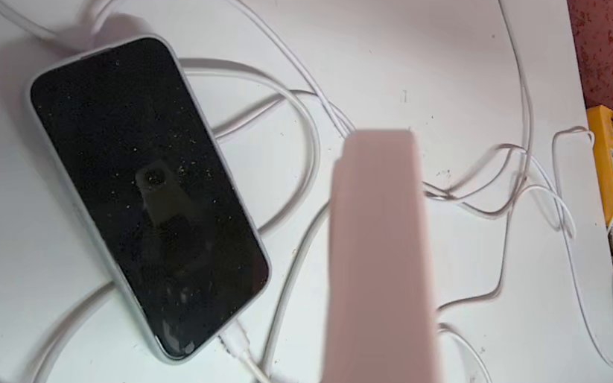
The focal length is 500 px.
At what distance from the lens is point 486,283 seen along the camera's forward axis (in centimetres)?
46.0

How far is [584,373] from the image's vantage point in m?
0.550

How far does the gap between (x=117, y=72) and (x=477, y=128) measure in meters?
0.347

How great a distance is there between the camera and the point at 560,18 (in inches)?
25.48

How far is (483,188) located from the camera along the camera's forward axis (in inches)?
17.69

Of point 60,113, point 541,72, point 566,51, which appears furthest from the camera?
point 566,51

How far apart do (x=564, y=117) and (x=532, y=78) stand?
0.086 metres

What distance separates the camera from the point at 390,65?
41.5 centimetres

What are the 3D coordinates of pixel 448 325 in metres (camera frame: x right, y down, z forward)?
(0.119, 0.100, 0.419)

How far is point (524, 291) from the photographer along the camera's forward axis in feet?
1.630

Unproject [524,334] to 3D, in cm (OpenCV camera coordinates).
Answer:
(21.4, 12.8, 48.7)

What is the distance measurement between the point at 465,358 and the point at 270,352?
0.193 metres

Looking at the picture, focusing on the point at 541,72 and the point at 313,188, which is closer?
the point at 313,188

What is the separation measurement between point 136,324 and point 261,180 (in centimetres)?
10.1

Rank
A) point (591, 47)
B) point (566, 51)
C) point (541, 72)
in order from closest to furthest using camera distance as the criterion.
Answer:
point (541, 72) → point (566, 51) → point (591, 47)

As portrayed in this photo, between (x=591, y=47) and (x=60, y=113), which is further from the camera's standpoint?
(x=591, y=47)

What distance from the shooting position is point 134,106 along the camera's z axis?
0.876ft

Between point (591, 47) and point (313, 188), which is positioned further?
point (591, 47)

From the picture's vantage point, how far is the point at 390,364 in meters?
0.066

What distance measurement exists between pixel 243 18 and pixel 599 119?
56.3cm

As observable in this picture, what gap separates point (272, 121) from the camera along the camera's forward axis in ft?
1.107

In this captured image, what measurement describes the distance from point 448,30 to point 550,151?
21.1 cm

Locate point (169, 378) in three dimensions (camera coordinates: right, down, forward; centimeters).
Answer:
(-6.7, 8.6, 28.6)
